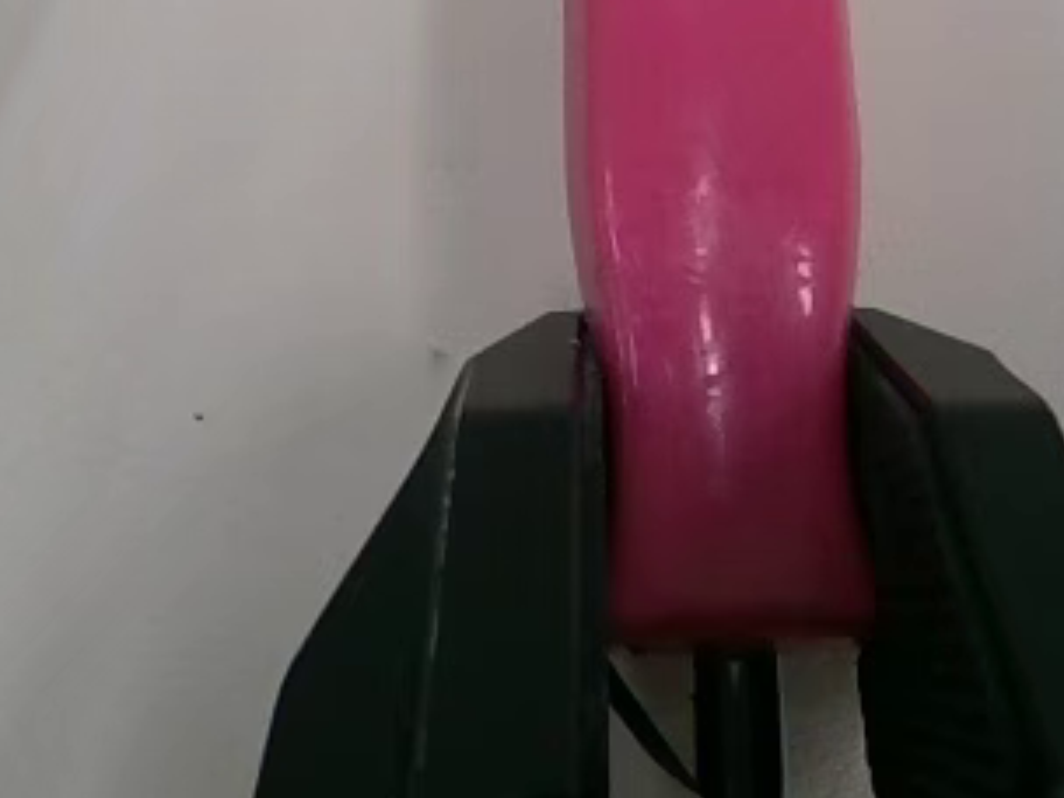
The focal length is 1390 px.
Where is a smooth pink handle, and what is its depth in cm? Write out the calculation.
Position in the image: (715, 131)
Endpoints: (567, 94), (850, 85)
Size in the image = √((850 - 567)² + (94 - 85)²) = 283 px
True size ≈ 2.0 cm
Distance from the camera = focal length × true size / size in the image = 1390 × 2.0 / 283 = 9.8 cm
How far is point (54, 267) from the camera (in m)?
0.11
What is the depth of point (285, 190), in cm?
11.2
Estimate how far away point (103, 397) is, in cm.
10.6
